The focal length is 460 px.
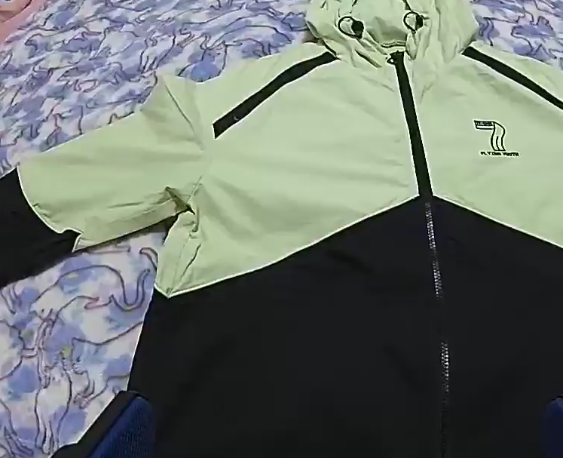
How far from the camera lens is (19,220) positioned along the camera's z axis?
1.826 feet

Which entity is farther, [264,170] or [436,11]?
[436,11]

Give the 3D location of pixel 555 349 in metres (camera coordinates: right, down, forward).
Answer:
(0.257, 0.112, 0.375)

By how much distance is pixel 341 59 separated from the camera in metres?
0.61

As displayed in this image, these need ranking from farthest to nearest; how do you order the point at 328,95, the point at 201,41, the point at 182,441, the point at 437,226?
the point at 201,41, the point at 328,95, the point at 437,226, the point at 182,441

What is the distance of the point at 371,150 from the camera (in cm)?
53.3

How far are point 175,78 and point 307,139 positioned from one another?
215 millimetres

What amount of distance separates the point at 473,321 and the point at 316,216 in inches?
7.67

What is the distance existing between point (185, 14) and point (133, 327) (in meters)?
0.57

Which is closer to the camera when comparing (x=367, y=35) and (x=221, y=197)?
(x=221, y=197)

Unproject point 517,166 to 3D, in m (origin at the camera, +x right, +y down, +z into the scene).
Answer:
(0.275, -0.078, 0.497)

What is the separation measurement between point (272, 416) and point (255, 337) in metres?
0.08

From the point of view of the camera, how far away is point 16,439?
0.41 m

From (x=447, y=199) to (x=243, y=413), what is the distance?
0.31m

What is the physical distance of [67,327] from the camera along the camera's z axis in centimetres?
46.8

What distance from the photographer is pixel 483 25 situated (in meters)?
0.64

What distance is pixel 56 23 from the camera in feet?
2.69

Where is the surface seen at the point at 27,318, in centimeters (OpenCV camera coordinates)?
(-30.1, 9.7, 48.1)

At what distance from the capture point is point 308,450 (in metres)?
0.37

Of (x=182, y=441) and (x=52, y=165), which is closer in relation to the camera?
(x=182, y=441)

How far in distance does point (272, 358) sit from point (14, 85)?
0.71 m

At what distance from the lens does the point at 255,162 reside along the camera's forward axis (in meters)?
0.54

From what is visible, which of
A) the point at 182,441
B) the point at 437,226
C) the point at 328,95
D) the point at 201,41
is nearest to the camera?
the point at 182,441
